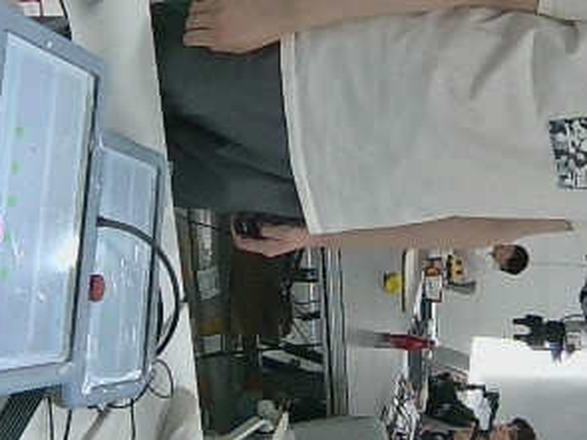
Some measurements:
(1) Q: distance between point <190, 132> and point <24, 429>? Give it in inches. No need to be exact.
Solution: Approx. 19 inches
(2) Between point <20, 321> and point <552, 42>, which is nearer the lens?
Solution: Point <20, 321>
(3) I want to know how far point <190, 132> is from the camera. Give it in inches. No need to be exact.
Solution: Approx. 48 inches
(4) I want to know how far point <186, 317> is from the camera. Give it in inches. No need to be exact.
Solution: Approx. 50 inches
(5) Of the two, point <24, 429> and point <357, 44>, which is closest to the camera?
Solution: Point <24, 429>
(6) Point <257, 120> closer than 20 inches to the lens?
Solution: Nope
(7) Calculate the distance from point <552, 42> to point <357, 44>. Give it in inches. No need to be exact.
Solution: Approx. 9 inches
